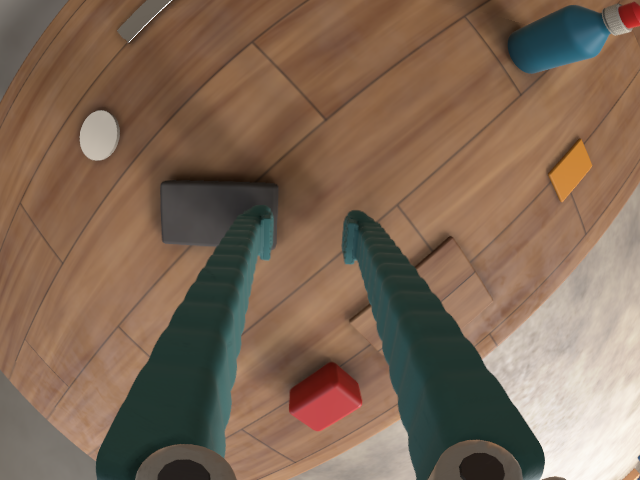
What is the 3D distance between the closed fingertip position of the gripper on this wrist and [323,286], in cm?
8.4

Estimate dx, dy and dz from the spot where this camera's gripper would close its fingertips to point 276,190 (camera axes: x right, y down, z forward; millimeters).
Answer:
(-32, -43, 10)

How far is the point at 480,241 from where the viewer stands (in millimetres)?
356

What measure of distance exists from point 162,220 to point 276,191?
13.0cm

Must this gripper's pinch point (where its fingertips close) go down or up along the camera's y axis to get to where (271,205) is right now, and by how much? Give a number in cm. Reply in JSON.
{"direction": "up", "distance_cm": 2.8}

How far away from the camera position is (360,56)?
0.296 metres

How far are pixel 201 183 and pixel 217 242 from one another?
0.211ft

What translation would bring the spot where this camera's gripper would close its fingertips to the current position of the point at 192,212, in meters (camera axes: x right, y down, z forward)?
(-0.122, -0.022, 0.009)

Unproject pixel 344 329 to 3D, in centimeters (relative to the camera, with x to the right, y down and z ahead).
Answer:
(3.0, 11.0, 37.5)

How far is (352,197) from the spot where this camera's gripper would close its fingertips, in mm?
68

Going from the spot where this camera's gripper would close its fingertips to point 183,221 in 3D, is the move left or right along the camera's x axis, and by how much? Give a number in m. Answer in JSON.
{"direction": "left", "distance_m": 0.134}

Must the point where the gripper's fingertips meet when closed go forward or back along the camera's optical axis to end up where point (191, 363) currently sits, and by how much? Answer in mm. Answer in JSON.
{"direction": "back", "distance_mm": 226}

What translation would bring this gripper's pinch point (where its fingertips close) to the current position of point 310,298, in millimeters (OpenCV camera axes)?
(1, 75, 59)

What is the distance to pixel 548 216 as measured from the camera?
353mm

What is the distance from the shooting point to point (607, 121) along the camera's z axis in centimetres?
32.0

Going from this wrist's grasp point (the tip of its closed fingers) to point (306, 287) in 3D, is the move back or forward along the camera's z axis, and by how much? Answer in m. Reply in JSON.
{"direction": "forward", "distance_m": 0.056}

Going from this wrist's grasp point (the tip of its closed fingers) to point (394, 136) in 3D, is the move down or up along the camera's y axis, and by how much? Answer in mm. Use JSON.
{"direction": "up", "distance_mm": 105}

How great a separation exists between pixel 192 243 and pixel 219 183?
0.072 metres

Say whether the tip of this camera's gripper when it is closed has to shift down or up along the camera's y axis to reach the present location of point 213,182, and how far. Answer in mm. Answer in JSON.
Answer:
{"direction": "up", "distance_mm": 52}

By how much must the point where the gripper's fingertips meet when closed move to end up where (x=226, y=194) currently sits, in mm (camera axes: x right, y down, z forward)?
(-84, -40, 6)
